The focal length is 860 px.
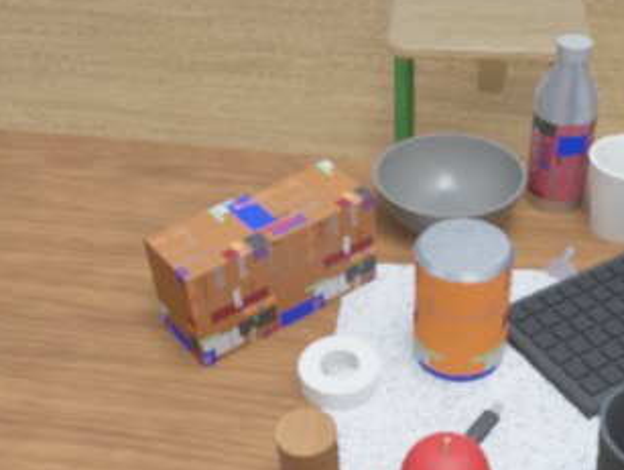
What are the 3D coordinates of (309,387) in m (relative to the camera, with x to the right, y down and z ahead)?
(-0.001, 0.115, 0.647)

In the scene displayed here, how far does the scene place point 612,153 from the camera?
79.9 centimetres

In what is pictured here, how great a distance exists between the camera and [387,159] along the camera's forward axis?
84.2 centimetres

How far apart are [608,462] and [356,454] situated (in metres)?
0.200

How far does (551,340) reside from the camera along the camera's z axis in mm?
667

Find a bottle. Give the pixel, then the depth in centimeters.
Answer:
(564,131), 78.0 centimeters

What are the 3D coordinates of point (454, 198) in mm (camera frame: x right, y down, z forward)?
(142, -36, 859)

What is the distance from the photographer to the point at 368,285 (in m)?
0.764

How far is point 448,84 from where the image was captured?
269.9 centimetres

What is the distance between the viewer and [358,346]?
2.216 feet

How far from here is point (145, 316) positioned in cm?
75.4

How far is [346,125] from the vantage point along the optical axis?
99.73 inches
